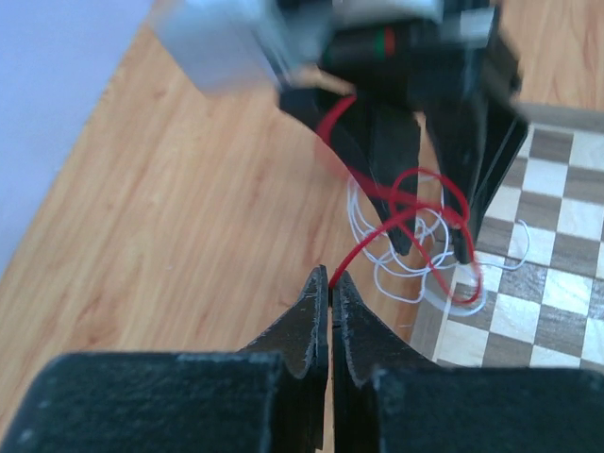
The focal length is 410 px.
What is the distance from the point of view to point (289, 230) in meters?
0.392

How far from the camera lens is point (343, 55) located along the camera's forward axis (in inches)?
5.85

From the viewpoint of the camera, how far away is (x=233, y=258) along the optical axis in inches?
15.74

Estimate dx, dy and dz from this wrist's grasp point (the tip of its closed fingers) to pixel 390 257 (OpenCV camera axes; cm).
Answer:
(6.7, 0.8, 20.5)

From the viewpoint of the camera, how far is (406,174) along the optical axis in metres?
0.228

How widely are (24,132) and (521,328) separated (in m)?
0.528

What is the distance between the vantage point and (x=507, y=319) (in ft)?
0.936

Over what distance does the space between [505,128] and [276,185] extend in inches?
10.14

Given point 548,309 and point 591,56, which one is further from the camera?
point 591,56

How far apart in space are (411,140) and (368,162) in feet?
0.153

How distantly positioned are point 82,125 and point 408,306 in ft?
1.475

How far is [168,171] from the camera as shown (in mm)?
462

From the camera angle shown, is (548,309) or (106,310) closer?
(548,309)

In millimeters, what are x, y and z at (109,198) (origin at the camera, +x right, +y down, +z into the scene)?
(-214, -31, 473)

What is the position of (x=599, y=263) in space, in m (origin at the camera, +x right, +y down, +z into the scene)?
(0.217, 0.027, 0.278)

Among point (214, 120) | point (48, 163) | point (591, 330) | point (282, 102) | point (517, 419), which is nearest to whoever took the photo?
point (517, 419)

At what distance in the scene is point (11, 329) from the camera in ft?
1.469

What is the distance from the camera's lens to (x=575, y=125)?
1.048 feet

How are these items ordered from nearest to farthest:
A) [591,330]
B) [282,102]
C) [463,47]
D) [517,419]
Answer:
[517,419], [463,47], [282,102], [591,330]

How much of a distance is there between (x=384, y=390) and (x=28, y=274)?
1.740 feet

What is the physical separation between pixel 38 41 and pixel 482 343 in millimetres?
532

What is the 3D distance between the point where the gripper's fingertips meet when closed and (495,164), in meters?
0.117

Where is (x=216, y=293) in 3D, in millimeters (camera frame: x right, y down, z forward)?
(-79, 64, 392)

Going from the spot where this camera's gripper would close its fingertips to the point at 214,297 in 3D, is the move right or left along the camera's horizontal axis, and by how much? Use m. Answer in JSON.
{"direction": "left", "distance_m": 0.092}

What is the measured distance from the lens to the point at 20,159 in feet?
1.544

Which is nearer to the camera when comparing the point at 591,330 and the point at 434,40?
the point at 434,40

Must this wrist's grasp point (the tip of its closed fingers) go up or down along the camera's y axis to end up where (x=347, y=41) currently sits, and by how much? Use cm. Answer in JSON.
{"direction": "up", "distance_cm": 8.5}
